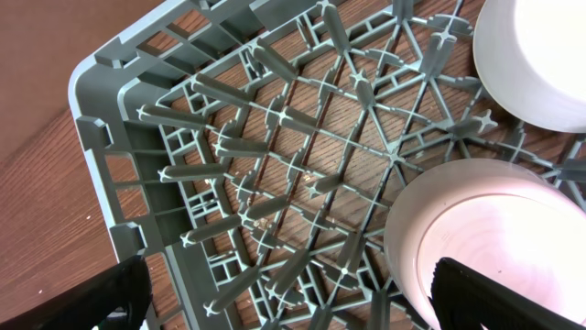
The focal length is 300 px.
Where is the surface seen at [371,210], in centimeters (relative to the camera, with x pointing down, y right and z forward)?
(4.1, 7.1, 26.0)

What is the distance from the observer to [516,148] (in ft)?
0.70

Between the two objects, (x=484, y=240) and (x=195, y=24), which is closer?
(x=484, y=240)

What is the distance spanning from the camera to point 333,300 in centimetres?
27.1

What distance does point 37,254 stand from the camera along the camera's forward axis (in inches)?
16.31

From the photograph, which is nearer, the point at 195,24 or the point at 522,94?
the point at 522,94

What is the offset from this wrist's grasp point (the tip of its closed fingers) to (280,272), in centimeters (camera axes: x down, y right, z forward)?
(5.1, -0.7, 14.0)

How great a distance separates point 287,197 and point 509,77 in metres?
0.19

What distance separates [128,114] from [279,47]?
0.528 ft

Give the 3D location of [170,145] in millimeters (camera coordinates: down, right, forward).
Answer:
(-20, -130, 321)

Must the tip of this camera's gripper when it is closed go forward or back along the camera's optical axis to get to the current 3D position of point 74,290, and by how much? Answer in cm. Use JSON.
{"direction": "back", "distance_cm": 2.5}

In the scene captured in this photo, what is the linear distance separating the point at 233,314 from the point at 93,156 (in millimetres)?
201

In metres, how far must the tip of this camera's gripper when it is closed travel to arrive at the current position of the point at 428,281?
0.11

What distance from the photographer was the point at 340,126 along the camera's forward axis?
0.888ft

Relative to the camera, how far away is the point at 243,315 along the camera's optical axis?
309mm

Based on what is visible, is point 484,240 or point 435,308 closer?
point 435,308

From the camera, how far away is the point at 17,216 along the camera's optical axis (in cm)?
42.8

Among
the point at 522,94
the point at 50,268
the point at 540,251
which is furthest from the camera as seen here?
the point at 50,268

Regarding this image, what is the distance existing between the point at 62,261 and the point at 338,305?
1.234ft

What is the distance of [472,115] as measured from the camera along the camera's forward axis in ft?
0.77

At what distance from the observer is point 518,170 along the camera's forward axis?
0.18 meters

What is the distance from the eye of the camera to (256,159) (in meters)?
0.30

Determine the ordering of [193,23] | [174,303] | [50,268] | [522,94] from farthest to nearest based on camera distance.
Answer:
[50,268] > [174,303] > [193,23] > [522,94]

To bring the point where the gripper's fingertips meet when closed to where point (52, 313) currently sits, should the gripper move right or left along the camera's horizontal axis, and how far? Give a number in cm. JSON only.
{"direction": "left", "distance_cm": 4.8}

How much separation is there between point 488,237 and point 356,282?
5.13 inches

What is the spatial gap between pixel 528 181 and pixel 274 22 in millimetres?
227

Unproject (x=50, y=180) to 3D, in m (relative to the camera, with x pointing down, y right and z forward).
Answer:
(0.023, -0.330, 0.405)
